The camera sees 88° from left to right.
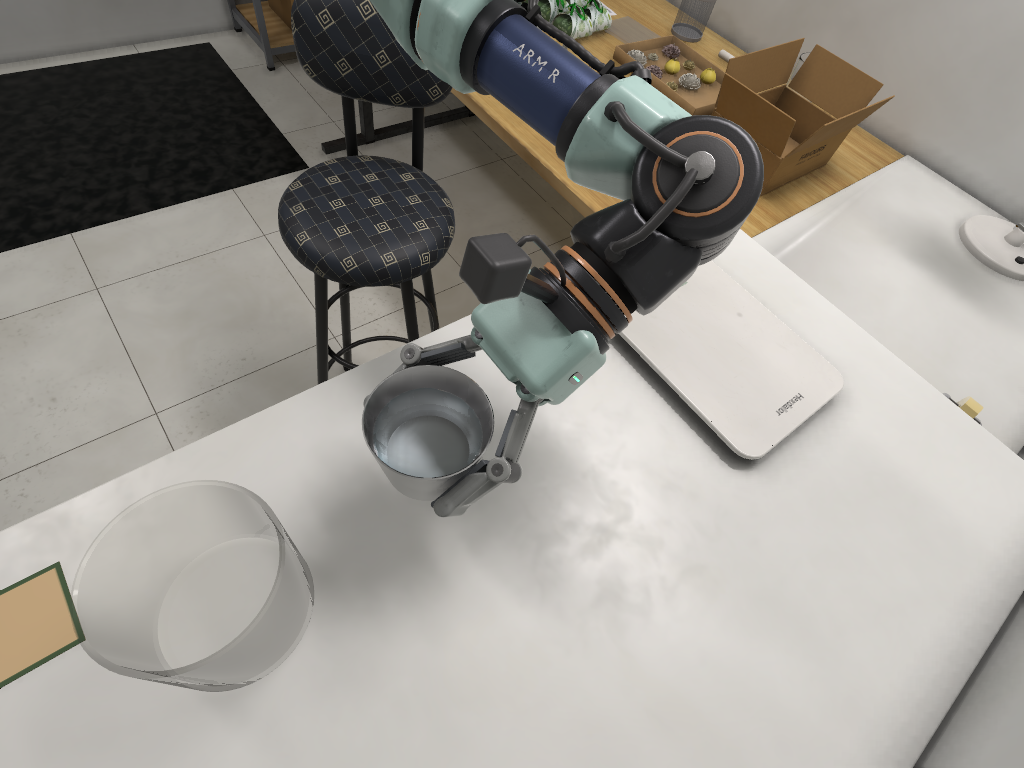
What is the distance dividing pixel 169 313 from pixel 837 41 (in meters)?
1.872

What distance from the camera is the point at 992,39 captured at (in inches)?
39.84

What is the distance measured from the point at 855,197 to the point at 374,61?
3.077ft

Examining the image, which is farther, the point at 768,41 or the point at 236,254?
the point at 236,254

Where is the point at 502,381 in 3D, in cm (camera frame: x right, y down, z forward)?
(-0.9, -0.2, 49.8)

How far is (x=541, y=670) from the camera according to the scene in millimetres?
371

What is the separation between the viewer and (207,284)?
164.2 centimetres

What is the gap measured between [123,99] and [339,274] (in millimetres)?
1969

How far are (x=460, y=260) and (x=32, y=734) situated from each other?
66.05 inches

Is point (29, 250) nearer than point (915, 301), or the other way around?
point (915, 301)

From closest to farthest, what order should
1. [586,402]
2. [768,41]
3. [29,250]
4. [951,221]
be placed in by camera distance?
[586,402], [951,221], [768,41], [29,250]

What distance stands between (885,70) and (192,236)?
6.424 feet

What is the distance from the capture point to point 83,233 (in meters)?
1.678

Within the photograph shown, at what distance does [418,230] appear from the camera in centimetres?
87.0

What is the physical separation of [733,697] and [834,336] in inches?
16.07

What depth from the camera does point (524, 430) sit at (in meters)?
0.324

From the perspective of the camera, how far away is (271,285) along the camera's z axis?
1677mm

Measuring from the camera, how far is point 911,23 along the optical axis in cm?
109.4

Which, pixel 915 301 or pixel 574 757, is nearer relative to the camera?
pixel 574 757

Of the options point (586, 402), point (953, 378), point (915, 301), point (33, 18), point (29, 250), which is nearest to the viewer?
point (586, 402)

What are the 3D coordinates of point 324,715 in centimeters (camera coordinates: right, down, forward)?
(-11.9, 21.1, 33.8)

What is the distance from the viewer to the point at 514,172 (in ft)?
7.153

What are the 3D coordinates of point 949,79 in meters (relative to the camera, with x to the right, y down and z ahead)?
(0.893, -0.622, 1.086)
